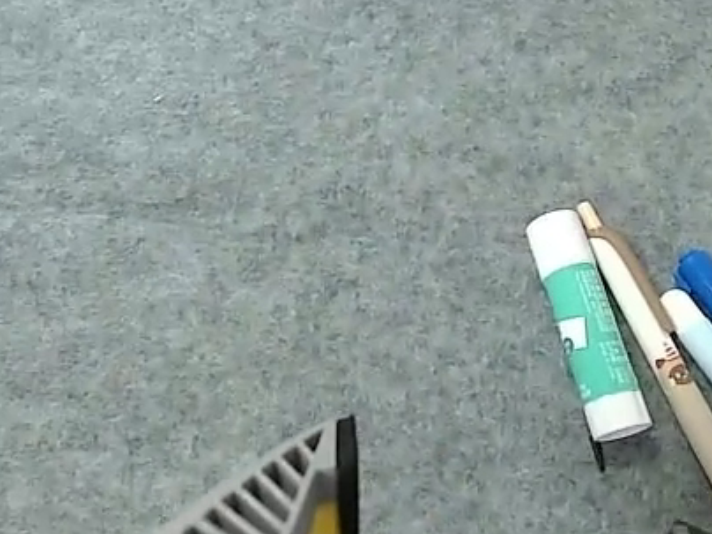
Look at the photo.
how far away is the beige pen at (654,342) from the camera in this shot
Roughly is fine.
Roughly 28 cm.
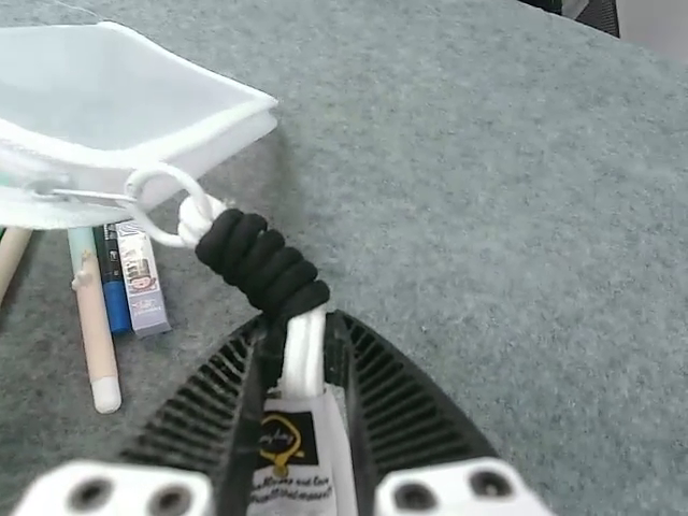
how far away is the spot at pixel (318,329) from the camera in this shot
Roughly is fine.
Roughly 13 cm.
